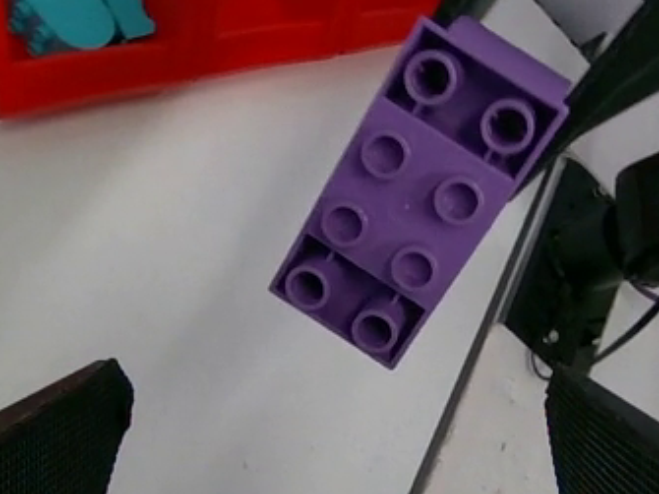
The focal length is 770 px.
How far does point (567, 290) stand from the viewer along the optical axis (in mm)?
630

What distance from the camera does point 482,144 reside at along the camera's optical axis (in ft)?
0.471

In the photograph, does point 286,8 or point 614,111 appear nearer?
point 614,111

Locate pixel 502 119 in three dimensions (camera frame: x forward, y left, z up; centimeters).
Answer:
(14.0, -3.2, 2.3)

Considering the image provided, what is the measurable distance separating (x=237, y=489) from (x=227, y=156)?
8.20 inches

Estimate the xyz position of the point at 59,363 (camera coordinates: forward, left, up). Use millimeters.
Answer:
(407, 141, -61)

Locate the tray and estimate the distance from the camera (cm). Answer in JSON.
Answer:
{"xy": [132, 77], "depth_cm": 45.0}

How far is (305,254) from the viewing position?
0.160 meters

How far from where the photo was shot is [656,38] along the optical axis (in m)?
0.179

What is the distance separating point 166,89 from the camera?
0.495 meters

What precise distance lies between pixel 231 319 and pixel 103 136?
131mm

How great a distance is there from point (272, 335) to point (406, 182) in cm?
34.6

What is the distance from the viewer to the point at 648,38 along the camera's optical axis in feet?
0.590

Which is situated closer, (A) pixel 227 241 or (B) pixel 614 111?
(B) pixel 614 111

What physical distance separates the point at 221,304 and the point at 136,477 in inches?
4.44

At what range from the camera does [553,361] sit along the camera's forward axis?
0.602 meters

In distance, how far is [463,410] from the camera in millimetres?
542

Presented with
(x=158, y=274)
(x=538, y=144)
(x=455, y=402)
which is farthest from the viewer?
(x=455, y=402)
